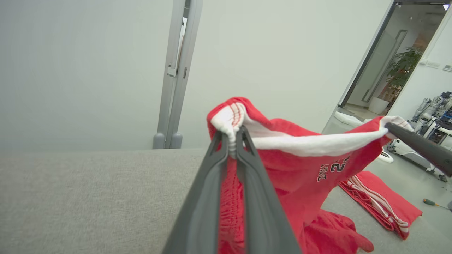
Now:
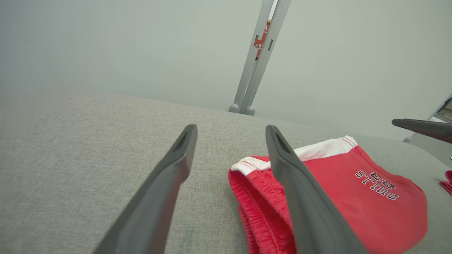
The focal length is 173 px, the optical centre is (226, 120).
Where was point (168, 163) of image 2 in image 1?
on the gripper
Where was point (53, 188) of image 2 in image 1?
out of view
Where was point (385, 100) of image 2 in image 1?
[293, 110]
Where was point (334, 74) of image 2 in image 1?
[248, 94]
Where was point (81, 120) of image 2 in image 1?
out of view
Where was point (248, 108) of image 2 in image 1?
[175, 134]
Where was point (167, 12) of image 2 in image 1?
[60, 44]
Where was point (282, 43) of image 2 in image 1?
[196, 71]
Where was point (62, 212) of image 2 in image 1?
out of view
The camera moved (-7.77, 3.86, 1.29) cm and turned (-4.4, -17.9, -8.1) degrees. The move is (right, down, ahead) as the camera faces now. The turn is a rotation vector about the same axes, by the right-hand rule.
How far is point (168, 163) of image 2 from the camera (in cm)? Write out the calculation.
Same point in image 1: it moves with the camera, so can't triangulate
Depth ≈ 7.4 cm
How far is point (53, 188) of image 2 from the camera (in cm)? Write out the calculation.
Same point in image 1: out of view, so can't triangulate
Depth ≈ 16.6 cm
